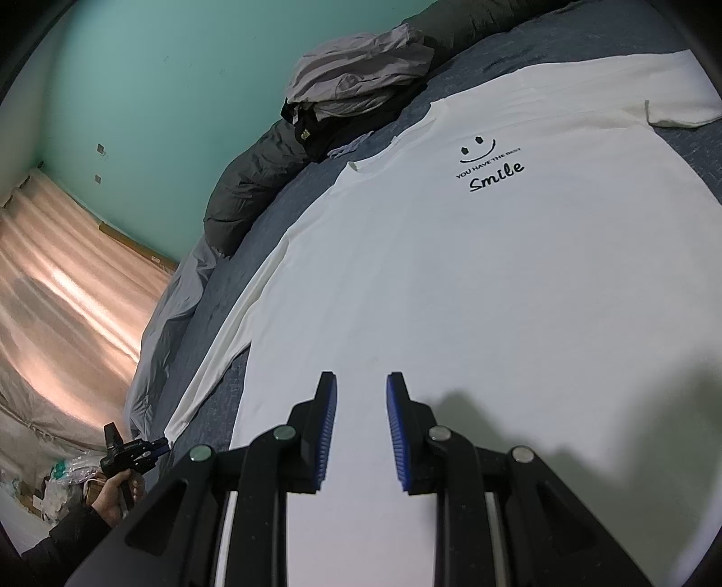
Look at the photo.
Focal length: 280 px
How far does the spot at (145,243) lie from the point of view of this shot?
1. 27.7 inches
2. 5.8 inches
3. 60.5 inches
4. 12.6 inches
3
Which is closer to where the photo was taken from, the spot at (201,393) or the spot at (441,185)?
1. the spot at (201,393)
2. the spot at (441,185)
2
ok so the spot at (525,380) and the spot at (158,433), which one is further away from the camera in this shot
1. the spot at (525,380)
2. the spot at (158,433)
2
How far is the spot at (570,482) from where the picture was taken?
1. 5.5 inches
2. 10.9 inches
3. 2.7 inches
3
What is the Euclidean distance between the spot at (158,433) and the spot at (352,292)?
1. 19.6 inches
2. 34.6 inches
2
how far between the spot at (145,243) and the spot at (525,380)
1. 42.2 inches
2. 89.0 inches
2
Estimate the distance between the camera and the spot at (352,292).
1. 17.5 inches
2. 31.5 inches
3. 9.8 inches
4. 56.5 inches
3
